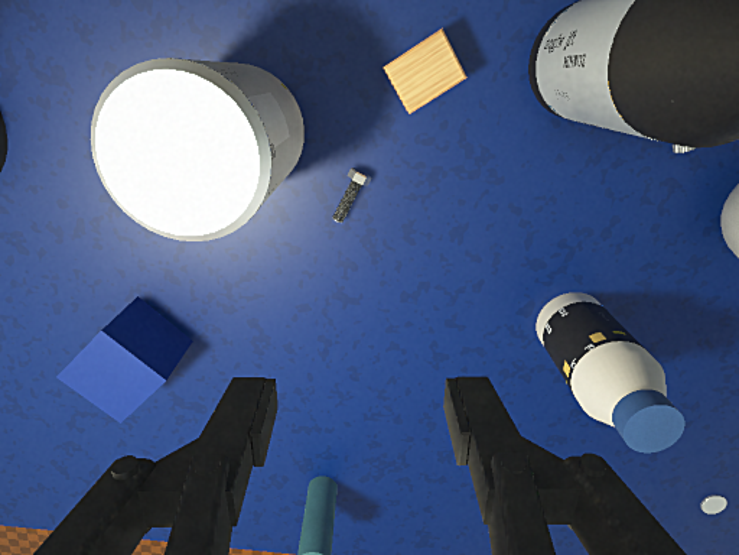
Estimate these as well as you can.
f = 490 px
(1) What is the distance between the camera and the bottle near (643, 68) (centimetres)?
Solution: 16.7 centimetres
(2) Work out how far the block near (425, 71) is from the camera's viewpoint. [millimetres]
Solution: 259 millimetres
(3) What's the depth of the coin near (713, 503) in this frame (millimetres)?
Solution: 411 millimetres
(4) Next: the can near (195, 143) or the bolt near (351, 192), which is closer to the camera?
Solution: The can
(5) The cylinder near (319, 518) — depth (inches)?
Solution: 14.4 inches
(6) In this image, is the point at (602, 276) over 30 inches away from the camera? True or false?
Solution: False
